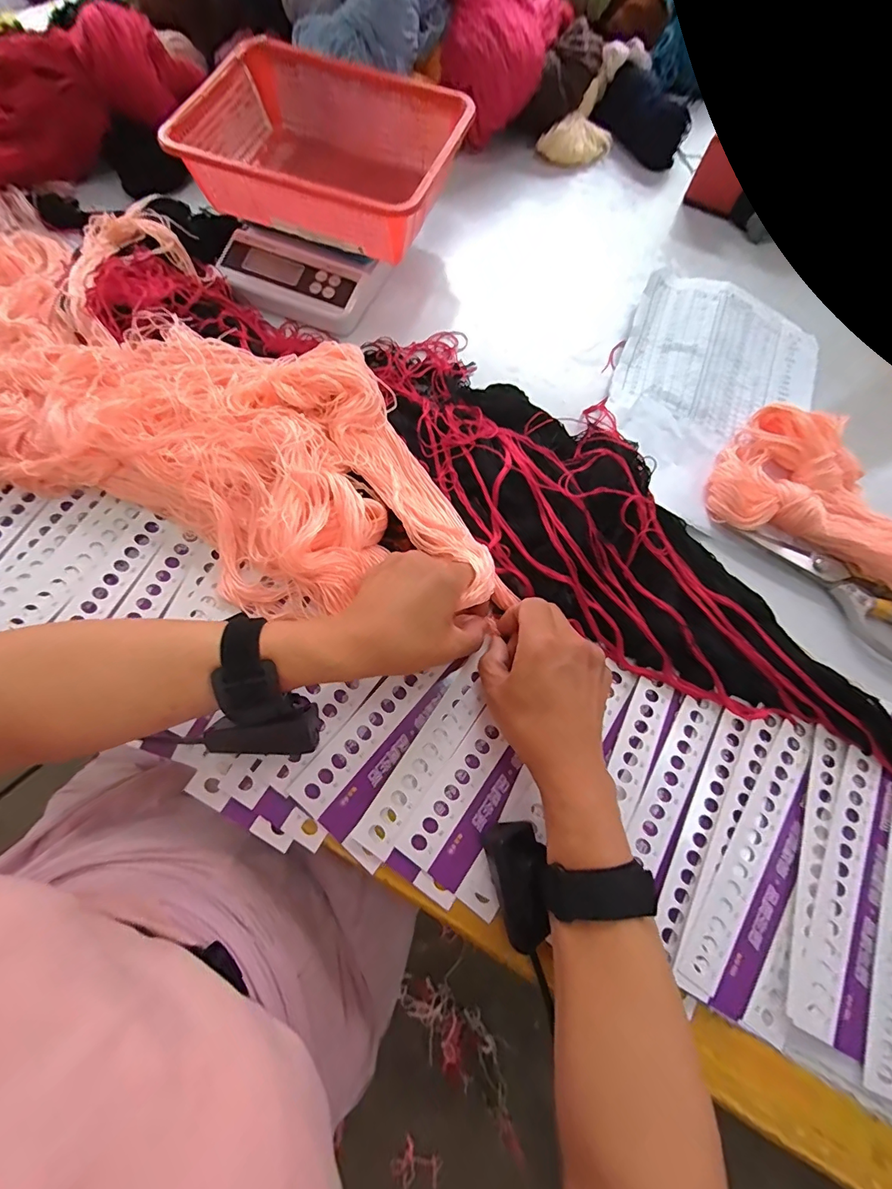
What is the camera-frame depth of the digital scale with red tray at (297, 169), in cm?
47.0
